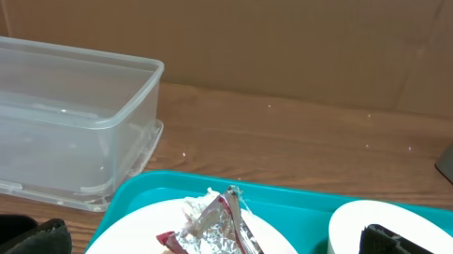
What's the move from fingertips to the round white plate at <126, 246>, per gripper axis, in mm? No need to be exact.
78 mm left, 139 mm down and 124 mm forward from the fingertips.
Distance between end-effector fingertips and the red-and-white wrapper at <213, 243>, in mm? No need to be exact.
137 mm away.
